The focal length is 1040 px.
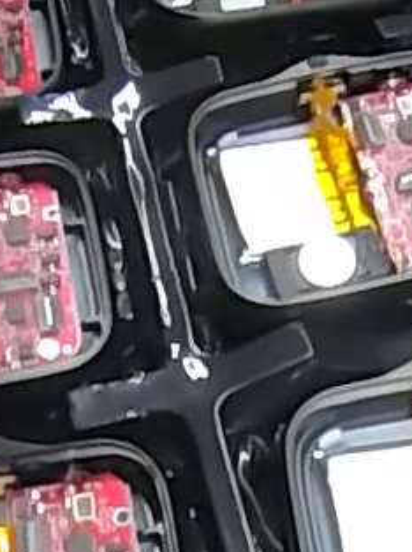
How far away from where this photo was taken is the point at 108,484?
0.125 meters

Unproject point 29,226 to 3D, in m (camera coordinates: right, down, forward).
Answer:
(-0.025, -0.007, 0.149)

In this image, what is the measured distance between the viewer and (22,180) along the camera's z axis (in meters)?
0.152

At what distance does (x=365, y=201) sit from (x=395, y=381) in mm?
28

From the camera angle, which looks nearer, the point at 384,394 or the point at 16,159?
the point at 384,394

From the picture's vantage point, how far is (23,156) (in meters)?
0.151

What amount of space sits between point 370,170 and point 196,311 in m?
0.032

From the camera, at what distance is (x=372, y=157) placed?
145 mm

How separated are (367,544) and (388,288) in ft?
0.104

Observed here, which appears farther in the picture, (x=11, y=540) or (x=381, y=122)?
(x=381, y=122)

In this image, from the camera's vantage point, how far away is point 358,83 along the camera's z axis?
0.151 m

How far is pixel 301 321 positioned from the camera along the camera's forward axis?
13.1 cm

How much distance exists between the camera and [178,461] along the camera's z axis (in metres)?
0.123

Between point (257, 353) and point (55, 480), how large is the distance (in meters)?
0.029

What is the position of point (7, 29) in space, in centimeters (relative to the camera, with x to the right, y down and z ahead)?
(-3.2, -4.0, 17.1)

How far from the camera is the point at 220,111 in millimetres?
148

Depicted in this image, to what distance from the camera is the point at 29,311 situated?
143 mm

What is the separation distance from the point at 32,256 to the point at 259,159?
1.36 inches

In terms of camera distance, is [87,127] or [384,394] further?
[87,127]

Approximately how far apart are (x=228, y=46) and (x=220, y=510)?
0.240 feet

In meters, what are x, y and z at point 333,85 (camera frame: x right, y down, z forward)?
(0.018, -0.027, 0.150)
